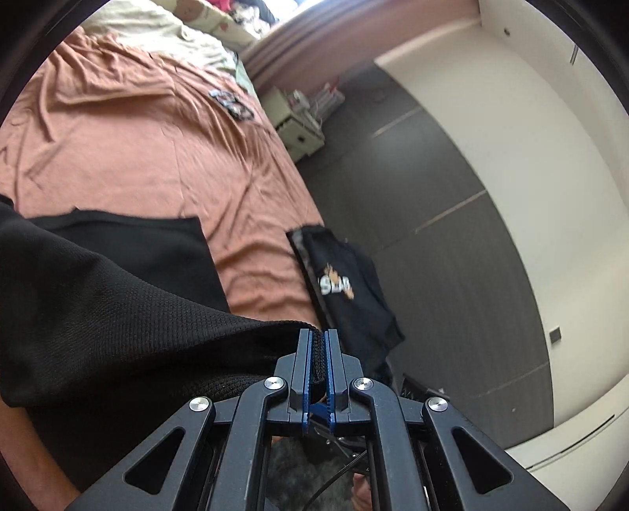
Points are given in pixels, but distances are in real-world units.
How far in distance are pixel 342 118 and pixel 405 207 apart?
80.8 cm

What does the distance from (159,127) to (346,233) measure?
1289 millimetres

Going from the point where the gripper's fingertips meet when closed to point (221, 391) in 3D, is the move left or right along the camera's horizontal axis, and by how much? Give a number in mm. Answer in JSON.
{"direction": "left", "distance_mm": 45}

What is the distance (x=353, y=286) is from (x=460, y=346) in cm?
106.9

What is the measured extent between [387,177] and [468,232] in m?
0.60

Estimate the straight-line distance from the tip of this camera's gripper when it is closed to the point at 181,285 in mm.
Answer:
244

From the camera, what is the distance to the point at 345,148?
149.3 centimetres

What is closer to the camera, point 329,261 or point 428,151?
point 329,261

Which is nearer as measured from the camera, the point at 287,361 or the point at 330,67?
the point at 287,361

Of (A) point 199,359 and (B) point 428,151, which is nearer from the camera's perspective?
(A) point 199,359

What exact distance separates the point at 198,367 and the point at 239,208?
42.8 cm

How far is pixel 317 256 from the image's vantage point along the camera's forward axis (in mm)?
530

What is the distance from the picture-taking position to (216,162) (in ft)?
1.58

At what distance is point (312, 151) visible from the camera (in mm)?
1575

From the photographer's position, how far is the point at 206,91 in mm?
488

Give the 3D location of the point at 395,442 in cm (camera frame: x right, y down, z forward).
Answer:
(2.1, 4.3, 4.8)

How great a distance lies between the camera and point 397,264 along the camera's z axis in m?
1.40

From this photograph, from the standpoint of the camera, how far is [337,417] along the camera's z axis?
2.55 inches

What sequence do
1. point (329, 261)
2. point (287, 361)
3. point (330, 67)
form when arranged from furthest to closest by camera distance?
point (330, 67)
point (329, 261)
point (287, 361)

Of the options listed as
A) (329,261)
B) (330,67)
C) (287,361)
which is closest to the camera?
(287,361)

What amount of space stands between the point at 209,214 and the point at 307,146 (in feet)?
4.42

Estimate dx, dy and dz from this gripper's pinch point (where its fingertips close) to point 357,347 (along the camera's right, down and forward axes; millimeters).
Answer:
(90, 124, 362)

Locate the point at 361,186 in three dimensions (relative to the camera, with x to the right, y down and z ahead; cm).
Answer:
(29.6, -55.6, 147.0)

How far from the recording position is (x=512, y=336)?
104.7cm

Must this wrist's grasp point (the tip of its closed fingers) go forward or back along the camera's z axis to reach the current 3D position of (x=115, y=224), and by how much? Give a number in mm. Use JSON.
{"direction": "forward", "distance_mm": 108}

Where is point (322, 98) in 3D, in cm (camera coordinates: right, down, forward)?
(4.8, -121.1, 136.5)

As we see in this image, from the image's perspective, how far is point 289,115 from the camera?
48.12 inches
